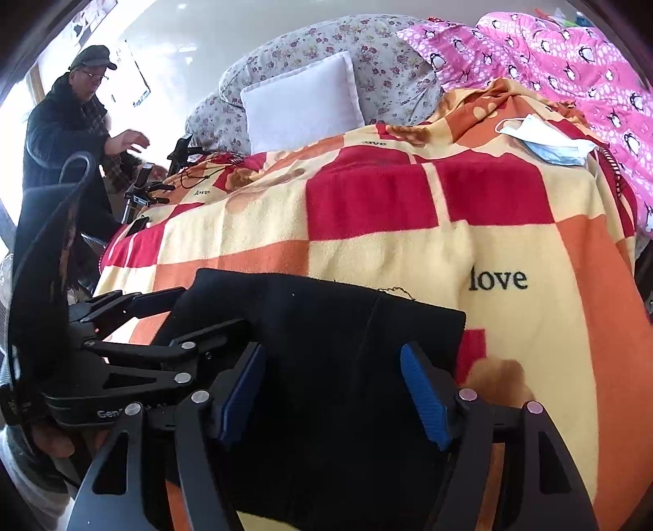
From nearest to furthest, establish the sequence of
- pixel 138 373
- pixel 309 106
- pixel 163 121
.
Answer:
pixel 138 373 < pixel 309 106 < pixel 163 121

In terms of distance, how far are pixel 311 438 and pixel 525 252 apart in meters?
0.22

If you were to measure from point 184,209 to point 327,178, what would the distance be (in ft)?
1.68

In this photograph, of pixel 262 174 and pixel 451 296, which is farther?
pixel 262 174

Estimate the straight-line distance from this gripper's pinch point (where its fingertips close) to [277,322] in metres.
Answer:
0.04

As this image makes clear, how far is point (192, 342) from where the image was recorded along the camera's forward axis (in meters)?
0.11

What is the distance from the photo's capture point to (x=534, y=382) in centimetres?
11.4

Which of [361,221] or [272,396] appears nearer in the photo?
[272,396]

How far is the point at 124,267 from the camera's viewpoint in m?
0.35

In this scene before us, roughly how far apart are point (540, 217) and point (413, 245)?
13.9cm

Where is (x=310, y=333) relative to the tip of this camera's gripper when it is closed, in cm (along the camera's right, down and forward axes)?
(-1.2, -0.8, 0.4)

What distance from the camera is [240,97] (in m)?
0.72

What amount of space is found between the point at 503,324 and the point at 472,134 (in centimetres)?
46.5

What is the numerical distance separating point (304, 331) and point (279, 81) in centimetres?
83.7

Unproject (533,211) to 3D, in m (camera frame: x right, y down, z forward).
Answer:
(0.195, -0.066, 0.177)

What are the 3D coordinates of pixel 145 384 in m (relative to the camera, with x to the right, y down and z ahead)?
(-0.076, 0.042, 0.075)

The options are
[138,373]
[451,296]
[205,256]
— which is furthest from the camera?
[205,256]

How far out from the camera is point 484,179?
0.20m

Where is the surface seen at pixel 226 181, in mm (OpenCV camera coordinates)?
(-314, -296, 664)

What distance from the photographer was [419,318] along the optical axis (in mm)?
124

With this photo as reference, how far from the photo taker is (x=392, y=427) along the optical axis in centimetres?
10.5

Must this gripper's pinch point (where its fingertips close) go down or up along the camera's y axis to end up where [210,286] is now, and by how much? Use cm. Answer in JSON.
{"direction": "up", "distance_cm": 3.2}

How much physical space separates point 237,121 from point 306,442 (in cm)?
100.9

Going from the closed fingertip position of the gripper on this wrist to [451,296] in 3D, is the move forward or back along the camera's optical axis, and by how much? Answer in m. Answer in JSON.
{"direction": "forward", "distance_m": 0.032}

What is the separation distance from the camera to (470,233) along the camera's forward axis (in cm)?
18.8

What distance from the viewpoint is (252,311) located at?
0.500 feet

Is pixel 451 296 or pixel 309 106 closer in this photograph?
pixel 451 296
